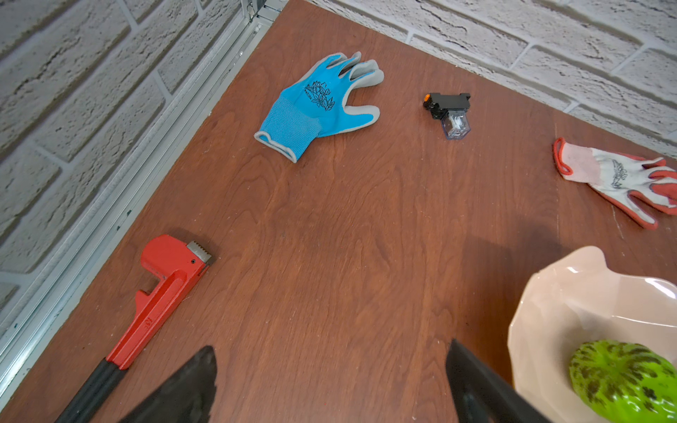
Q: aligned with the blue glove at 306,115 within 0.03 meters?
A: nope
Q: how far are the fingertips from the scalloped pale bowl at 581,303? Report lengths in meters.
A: 0.366 meters
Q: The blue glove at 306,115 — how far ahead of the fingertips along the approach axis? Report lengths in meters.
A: 0.288 meters
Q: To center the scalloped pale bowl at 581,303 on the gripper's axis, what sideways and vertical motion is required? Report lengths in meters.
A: 0.306 meters to the right / 0.132 meters down
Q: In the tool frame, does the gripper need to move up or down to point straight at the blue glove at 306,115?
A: up
